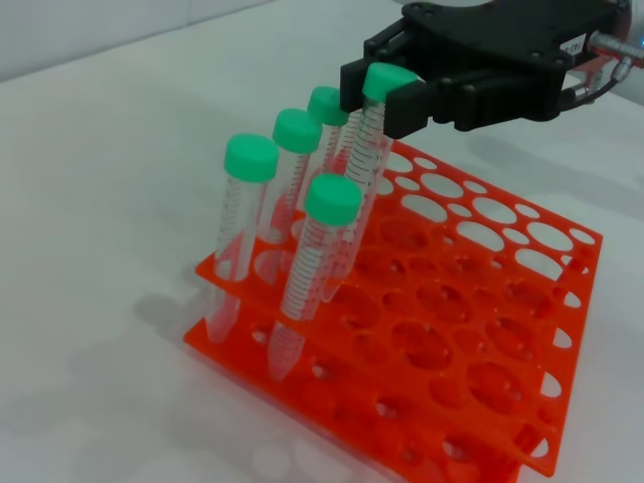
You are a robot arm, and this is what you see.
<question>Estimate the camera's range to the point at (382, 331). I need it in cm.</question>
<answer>~27.2 centimeters.</answer>
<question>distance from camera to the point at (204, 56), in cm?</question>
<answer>~57.4 centimeters.</answer>
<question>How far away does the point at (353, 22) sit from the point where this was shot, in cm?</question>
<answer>~76.6 centimeters.</answer>
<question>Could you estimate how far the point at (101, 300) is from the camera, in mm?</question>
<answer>~315 millimeters.</answer>
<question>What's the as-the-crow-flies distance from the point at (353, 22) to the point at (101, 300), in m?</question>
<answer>~0.567 meters.</answer>
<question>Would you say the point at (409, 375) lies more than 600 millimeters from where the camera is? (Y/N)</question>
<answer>N.</answer>
